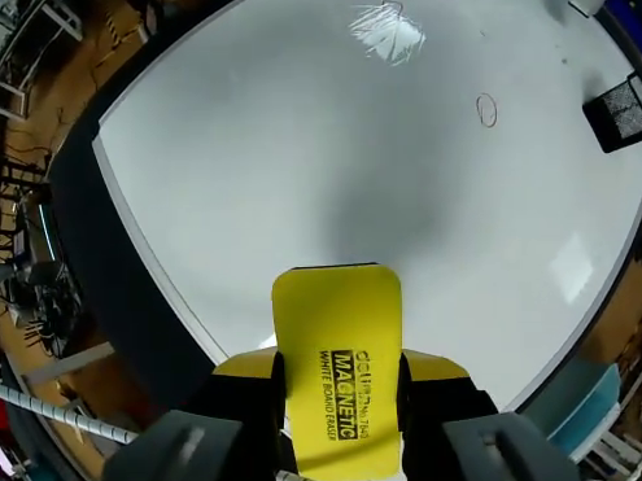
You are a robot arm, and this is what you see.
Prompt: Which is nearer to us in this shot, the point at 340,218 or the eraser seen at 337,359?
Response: The eraser seen at 337,359

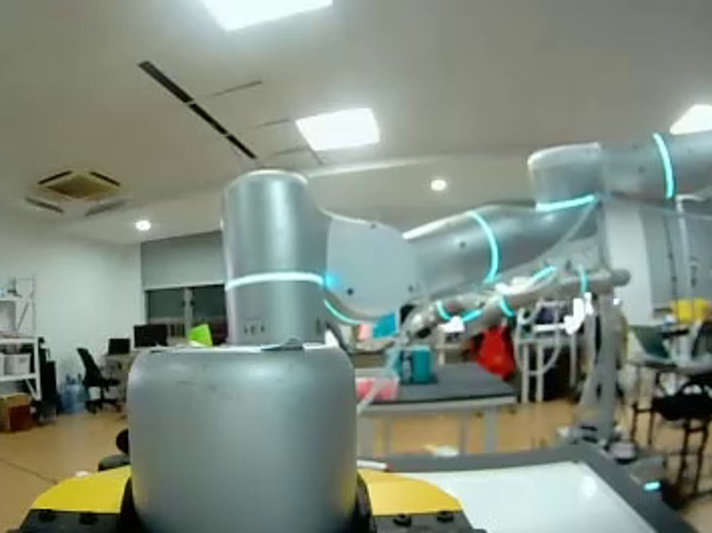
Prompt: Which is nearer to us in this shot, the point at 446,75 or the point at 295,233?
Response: The point at 295,233

